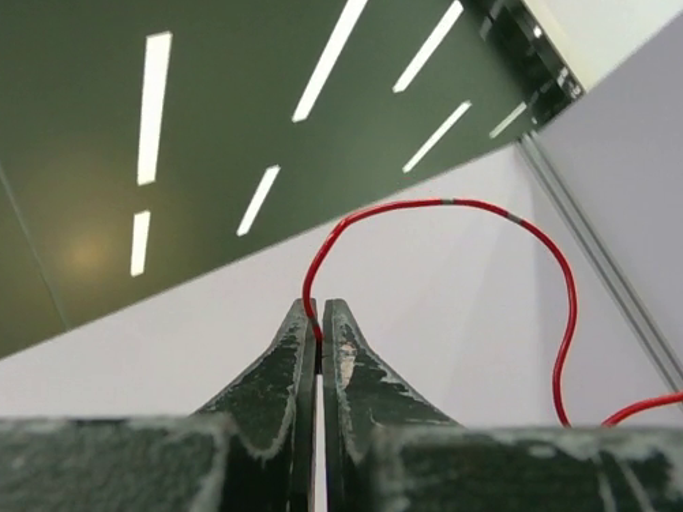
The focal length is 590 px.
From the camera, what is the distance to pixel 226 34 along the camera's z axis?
270.6 centimetres

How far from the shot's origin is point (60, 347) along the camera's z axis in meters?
0.725

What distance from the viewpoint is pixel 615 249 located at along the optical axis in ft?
3.367

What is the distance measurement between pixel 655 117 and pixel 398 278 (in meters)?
0.453

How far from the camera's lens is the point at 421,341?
0.894 meters

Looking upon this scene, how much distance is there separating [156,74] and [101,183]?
0.529 metres

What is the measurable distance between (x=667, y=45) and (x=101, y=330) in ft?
2.839

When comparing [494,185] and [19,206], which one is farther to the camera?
[19,206]

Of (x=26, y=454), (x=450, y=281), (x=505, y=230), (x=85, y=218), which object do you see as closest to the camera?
(x=26, y=454)

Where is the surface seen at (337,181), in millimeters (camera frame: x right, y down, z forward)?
(-23, -400, 3150)

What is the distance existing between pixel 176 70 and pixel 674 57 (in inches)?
87.76

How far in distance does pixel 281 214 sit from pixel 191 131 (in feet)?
2.081

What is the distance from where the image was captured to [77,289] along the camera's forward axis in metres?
2.590

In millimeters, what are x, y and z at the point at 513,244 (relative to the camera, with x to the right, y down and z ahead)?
(292, -21, 1010)

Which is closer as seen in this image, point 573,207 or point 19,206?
point 573,207

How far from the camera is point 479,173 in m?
1.040

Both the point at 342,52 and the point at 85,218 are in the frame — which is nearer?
the point at 85,218

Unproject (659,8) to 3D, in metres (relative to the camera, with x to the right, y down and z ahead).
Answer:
(1.547, -1.207, 2.841)

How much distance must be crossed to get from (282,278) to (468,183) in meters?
0.386

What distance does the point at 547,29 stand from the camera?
2967mm

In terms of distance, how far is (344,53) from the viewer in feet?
9.905

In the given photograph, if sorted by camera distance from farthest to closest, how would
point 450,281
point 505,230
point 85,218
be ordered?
1. point 85,218
2. point 505,230
3. point 450,281

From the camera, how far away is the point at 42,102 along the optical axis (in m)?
2.333
